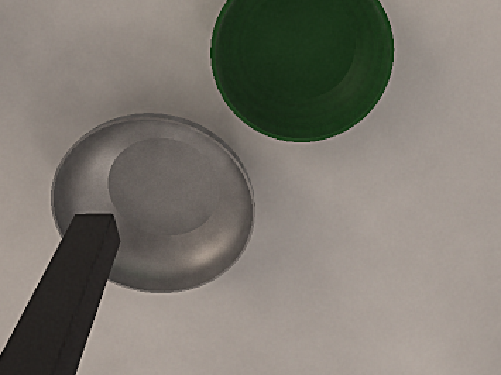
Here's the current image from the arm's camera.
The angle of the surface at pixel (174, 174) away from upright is 90°.
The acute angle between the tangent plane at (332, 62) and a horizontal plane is 0°.
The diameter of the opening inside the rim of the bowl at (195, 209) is 102 millimeters.
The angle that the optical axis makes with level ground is 63°.
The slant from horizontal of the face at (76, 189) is 46°.
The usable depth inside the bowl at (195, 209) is 26 millimeters.
